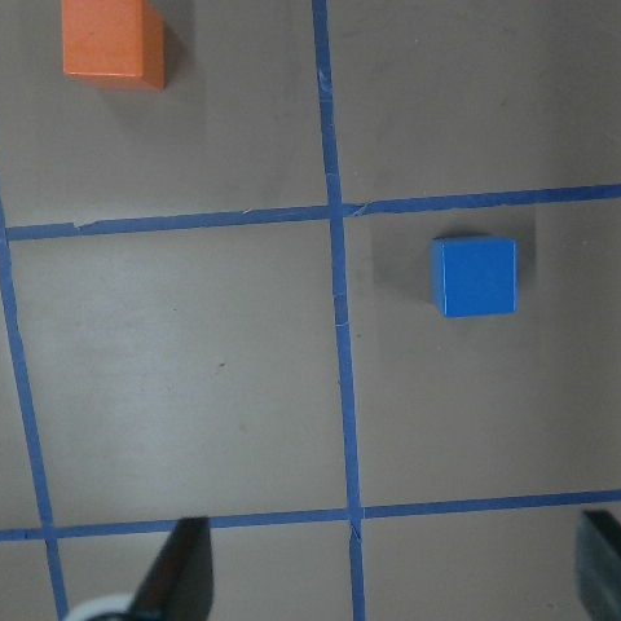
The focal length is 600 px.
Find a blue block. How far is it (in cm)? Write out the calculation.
Location: (474, 268)
Edge pixels: (474, 237), (474, 315)
Apparent size = 315 − 237 = 78 px
Physical size ≈ 5.1 cm
Depth = focal length × physical size / apparent size = 600 × 5.1 / 78 = 39.2 cm
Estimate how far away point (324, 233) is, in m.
0.439
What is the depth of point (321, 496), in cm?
47.6
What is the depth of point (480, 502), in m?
0.478
